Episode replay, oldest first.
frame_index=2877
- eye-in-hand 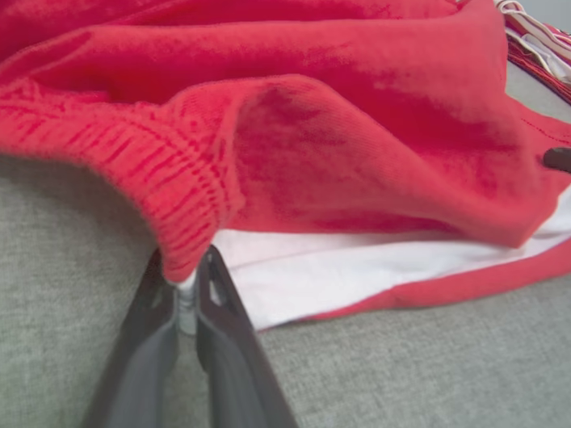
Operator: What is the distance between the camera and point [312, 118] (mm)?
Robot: 98
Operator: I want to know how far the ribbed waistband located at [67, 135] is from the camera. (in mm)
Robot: 82
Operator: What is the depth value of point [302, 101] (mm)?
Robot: 95
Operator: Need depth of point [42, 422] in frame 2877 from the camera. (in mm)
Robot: 68
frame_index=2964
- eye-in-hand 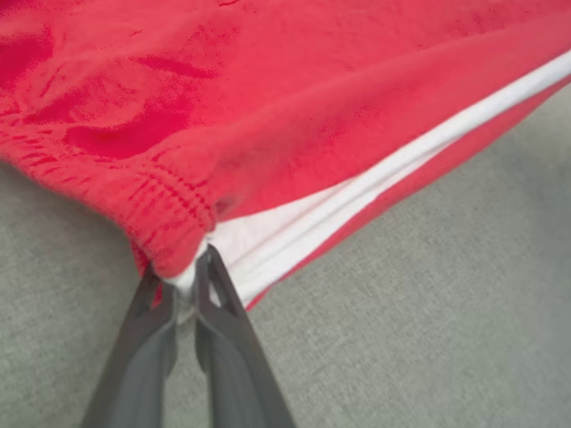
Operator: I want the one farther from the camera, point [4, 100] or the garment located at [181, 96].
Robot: garment located at [181, 96]
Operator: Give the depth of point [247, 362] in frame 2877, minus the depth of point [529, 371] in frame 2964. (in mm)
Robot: -139
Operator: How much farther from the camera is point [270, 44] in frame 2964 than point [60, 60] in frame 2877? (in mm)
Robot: 109
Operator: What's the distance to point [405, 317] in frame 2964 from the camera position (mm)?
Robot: 181
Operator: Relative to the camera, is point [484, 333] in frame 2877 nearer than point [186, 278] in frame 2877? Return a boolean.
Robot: False
